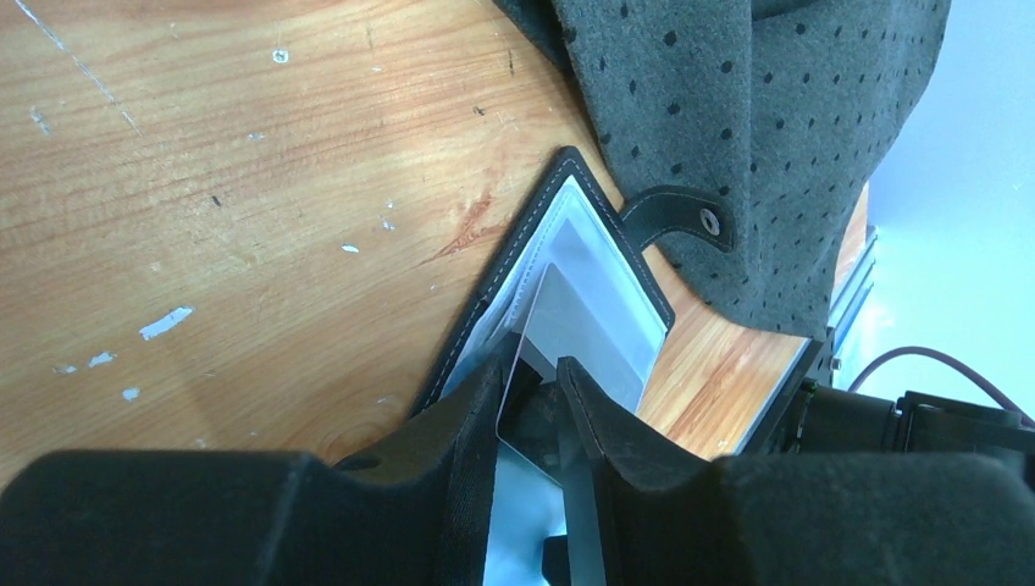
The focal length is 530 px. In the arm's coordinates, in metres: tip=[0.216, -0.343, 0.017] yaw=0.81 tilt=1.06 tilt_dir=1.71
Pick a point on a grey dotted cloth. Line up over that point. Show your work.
Grey dotted cloth: pixel (800, 112)
Going straight down, the gripper lands at: (514, 361)
Offset right in the picture: about 0.153 m
Offset up in the picture: about 0.092 m
Picture right, in the arm's axes = (cos(yaw), sin(yaw)) = (cos(0.81), sin(0.81)) = (0.689, 0.724)
Picture up, in the arm's axes = (-sin(yaw), cos(yaw)) = (-0.724, 0.689)
Move = offset right * picture right + offset up * picture up = 0.153 * (0.689, 0.724) + 0.092 * (-0.724, 0.689) = (0.039, 0.174) m
Target = tip + move = (0.216, -0.343) + (0.039, 0.174) = (0.255, -0.169) m
Length of the move = sqrt(0.039^2 + 0.174^2) = 0.178 m
Lined up already (within 0.02 m)? 0.178 >= 0.02, so no
